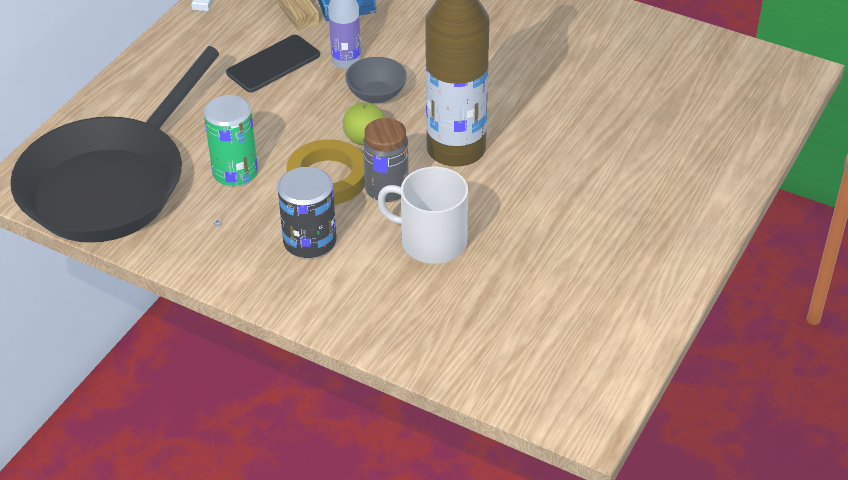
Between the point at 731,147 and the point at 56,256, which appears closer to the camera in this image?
the point at 731,147

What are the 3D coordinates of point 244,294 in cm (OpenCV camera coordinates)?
(-24.1, 7.3, 205.1)

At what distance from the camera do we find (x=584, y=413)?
1.904m

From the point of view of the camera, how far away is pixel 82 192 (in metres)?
2.188

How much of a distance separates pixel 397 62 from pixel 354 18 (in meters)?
0.093

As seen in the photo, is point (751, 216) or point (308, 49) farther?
point (308, 49)

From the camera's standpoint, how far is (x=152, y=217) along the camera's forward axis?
2.134 m

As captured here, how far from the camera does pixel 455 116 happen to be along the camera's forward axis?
7.083ft

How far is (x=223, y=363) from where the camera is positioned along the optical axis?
10.271 feet

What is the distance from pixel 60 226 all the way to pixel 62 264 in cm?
77.3

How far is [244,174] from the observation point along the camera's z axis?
2.185m

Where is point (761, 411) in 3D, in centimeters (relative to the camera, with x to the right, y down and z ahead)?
(66.9, 34.0, 303.2)

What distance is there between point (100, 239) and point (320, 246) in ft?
1.010

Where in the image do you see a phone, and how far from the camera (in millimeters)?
[272,63], 2385 millimeters

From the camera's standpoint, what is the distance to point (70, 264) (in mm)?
2914

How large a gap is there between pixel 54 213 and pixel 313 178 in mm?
392

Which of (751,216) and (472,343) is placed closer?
(472,343)

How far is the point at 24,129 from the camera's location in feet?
8.662
